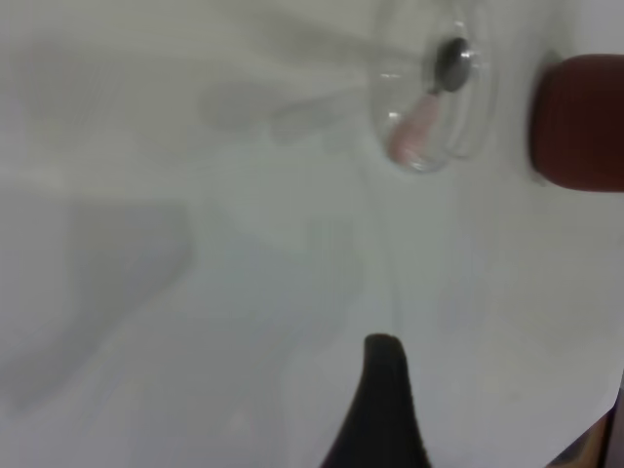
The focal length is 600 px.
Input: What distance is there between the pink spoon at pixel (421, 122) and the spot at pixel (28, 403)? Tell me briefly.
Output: About 21.2 cm.
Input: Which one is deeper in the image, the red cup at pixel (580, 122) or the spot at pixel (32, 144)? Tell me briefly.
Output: The red cup at pixel (580, 122), by depth.
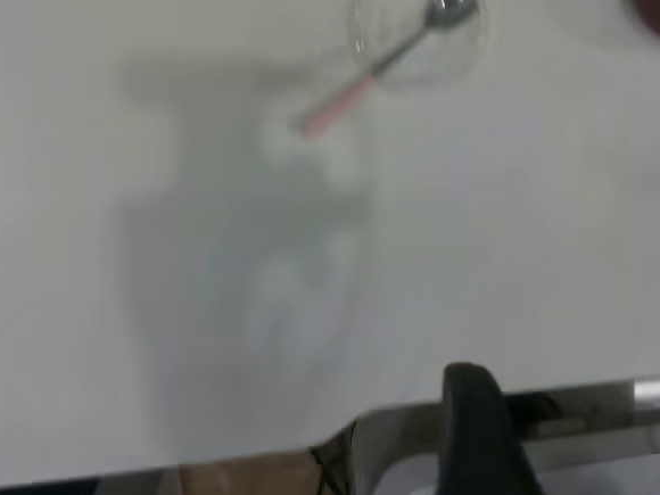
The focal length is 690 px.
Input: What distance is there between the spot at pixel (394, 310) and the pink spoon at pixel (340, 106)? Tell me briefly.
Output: About 14.7 cm.
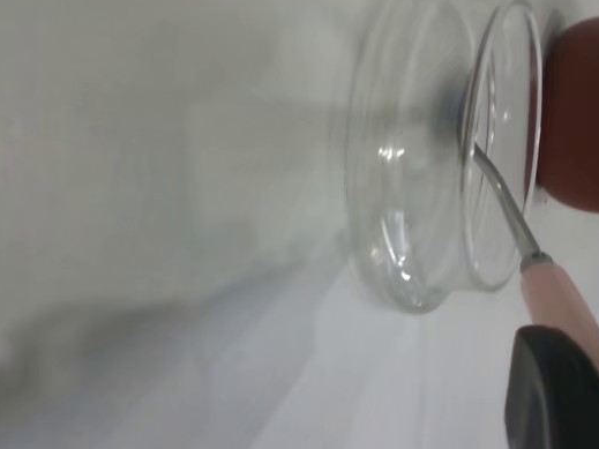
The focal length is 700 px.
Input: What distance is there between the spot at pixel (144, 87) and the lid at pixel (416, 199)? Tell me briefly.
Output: About 11.2 cm.
